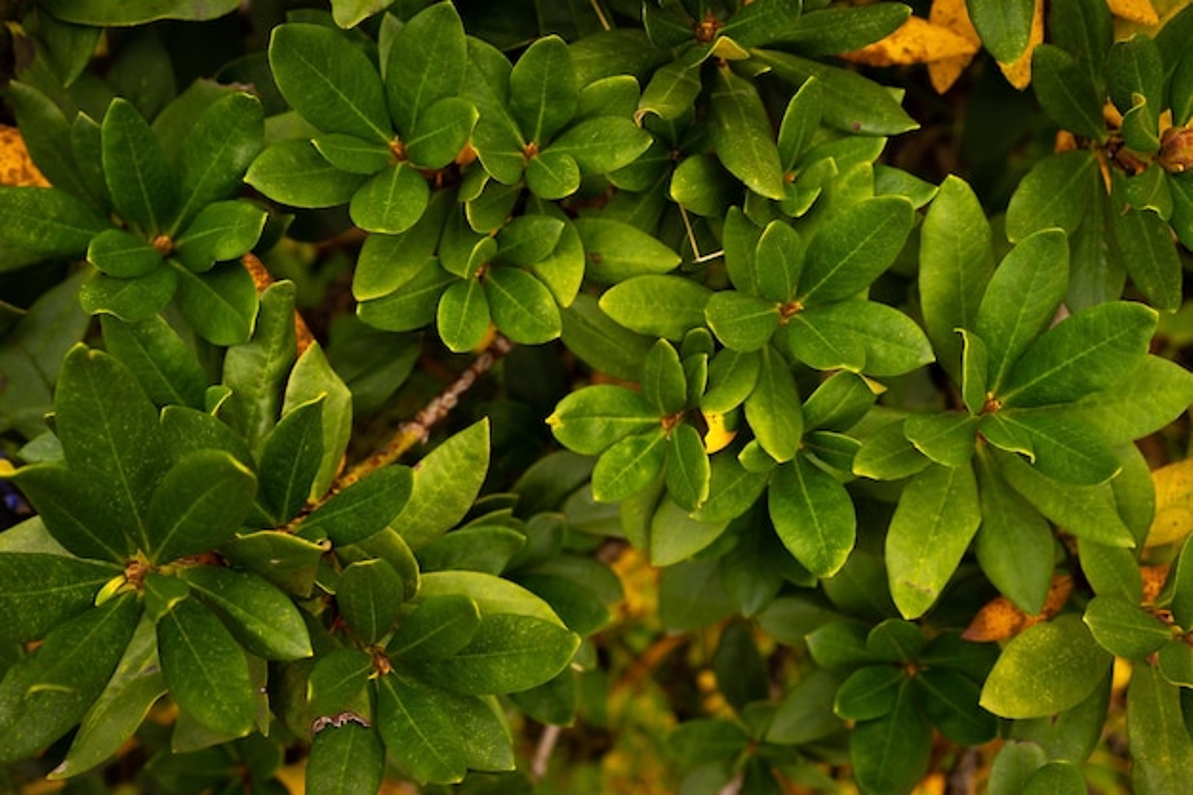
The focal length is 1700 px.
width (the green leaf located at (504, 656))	3.0 centimeters
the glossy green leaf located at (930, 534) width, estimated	3.3 centimeters
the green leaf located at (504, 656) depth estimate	65.8 centimeters
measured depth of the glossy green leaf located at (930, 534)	69.6 centimeters
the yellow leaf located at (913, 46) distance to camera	78.9 centimeters
